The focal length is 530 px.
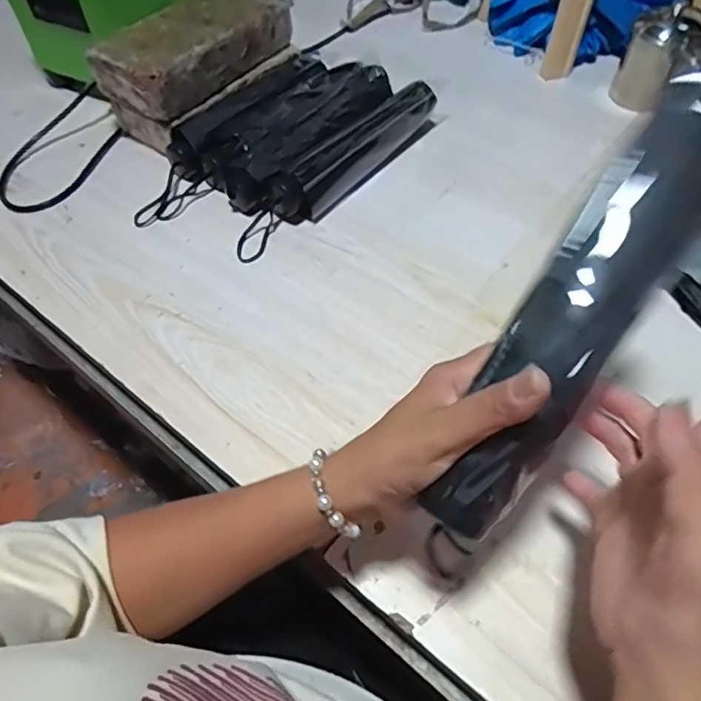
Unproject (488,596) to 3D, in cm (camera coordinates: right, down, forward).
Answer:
(9.1, 16.3, 34.6)

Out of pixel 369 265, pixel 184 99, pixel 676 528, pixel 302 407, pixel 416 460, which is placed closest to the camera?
pixel 676 528

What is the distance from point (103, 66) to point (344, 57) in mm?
289

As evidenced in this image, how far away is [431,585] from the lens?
0.351 metres

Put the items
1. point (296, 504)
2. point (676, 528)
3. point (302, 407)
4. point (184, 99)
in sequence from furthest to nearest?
point (184, 99), point (302, 407), point (296, 504), point (676, 528)

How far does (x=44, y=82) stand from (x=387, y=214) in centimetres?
52.8

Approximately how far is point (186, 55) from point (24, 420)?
3.537 feet

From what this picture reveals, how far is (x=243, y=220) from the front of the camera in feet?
1.865

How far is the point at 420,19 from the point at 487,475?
816 mm

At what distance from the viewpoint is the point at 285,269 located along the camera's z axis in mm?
539

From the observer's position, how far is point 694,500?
20.6cm

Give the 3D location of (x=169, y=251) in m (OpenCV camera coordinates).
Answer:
(-0.183, -0.099, 0.543)

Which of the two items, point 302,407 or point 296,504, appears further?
point 302,407

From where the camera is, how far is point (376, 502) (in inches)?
10.85

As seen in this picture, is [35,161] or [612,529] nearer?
[612,529]

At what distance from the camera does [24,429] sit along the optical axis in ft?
4.261

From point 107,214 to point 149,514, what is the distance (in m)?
0.390

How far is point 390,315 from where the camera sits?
1.640 feet

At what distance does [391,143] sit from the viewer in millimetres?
616

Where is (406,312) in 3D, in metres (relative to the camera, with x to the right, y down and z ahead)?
(0.052, -0.035, 0.501)

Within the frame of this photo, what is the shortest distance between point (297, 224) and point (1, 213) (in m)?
0.327

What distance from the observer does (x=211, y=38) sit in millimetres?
609

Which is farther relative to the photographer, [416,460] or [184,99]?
[184,99]
